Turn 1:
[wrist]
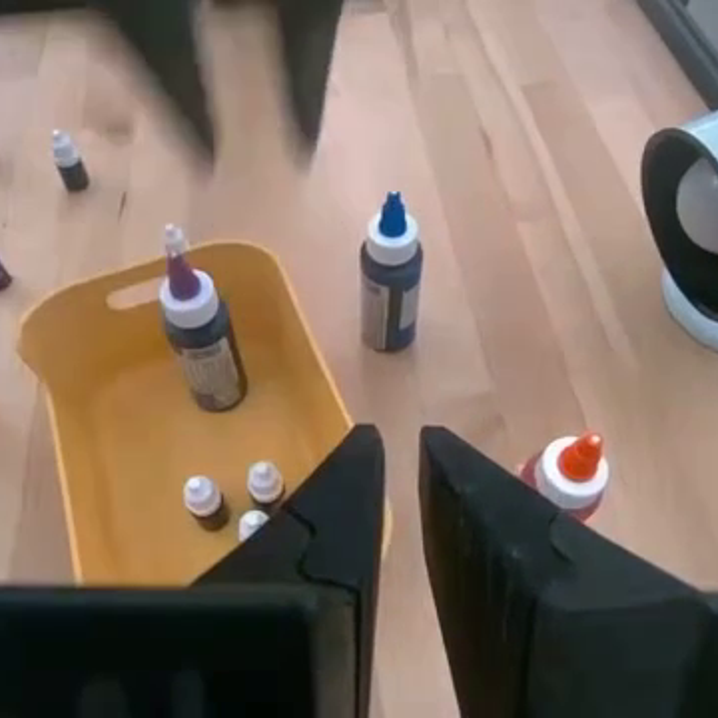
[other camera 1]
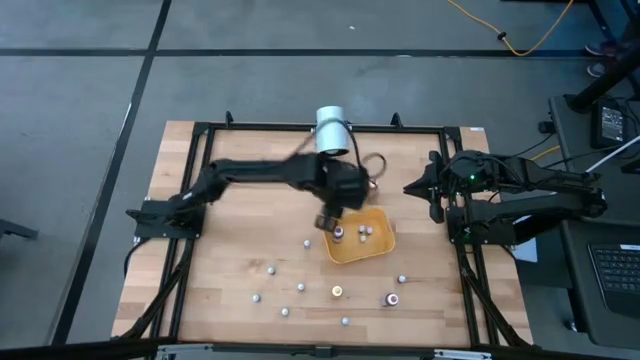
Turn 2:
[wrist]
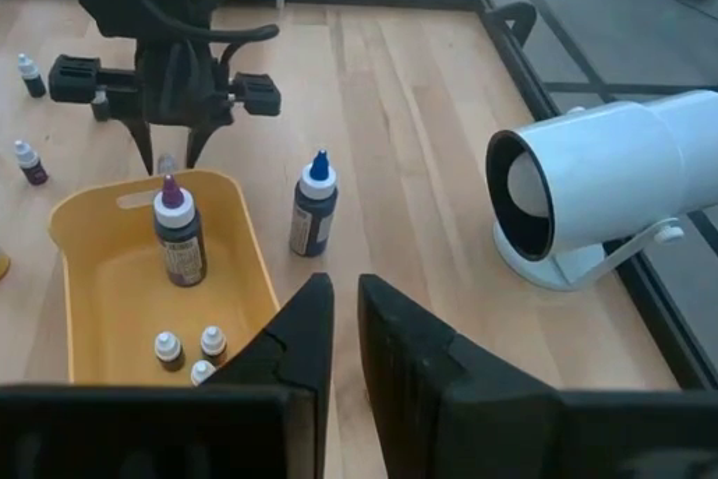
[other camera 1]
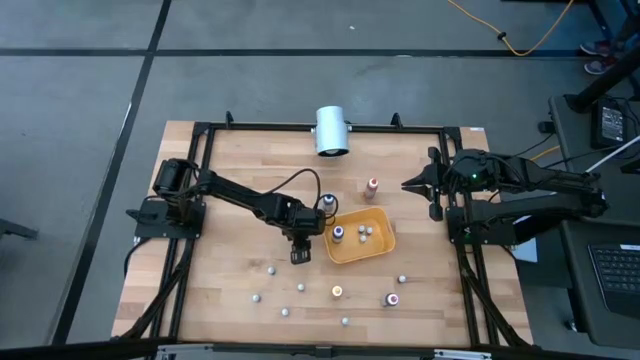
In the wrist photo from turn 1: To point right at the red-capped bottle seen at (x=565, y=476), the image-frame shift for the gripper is down.
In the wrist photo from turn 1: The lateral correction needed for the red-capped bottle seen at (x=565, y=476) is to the right.
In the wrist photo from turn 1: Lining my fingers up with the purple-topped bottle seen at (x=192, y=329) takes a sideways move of 8.4 cm left.
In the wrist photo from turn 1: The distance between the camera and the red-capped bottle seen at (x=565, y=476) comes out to 26.4 cm.
